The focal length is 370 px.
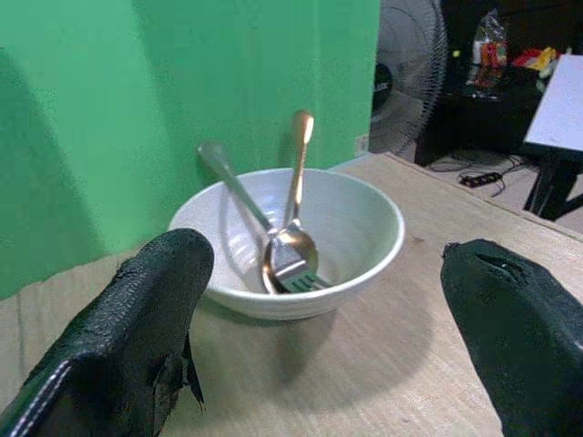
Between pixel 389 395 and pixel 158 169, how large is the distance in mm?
256

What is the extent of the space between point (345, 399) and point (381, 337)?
5.1cm

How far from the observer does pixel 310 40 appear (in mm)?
366

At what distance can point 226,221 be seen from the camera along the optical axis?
0.989 feet

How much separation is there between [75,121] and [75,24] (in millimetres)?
67

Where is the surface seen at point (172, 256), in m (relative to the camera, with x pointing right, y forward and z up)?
(-0.026, 0.080, -0.008)

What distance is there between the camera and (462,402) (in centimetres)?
20.9

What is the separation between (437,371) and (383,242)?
0.087 metres

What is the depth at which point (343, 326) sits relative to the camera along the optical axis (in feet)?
0.846

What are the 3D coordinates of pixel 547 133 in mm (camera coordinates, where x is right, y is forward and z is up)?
(355, 520, 120)

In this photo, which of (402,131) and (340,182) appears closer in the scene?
(340,182)

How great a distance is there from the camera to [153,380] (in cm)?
7.0

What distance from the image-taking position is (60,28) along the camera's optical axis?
0.250 meters

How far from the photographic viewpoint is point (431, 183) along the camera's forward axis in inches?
16.31

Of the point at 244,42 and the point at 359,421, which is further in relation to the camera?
the point at 244,42

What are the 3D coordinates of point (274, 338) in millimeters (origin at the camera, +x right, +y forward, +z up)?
(-14, 253, -82)

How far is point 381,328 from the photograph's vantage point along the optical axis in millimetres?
255

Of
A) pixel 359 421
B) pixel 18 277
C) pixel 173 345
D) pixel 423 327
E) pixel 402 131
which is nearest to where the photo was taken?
pixel 173 345

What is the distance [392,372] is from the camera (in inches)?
8.95

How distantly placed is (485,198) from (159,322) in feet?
1.273

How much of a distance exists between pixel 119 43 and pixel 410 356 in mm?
300

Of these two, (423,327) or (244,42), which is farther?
(244,42)

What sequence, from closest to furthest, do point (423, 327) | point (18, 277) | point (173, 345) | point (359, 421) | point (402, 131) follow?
point (173, 345) < point (359, 421) < point (423, 327) < point (18, 277) < point (402, 131)
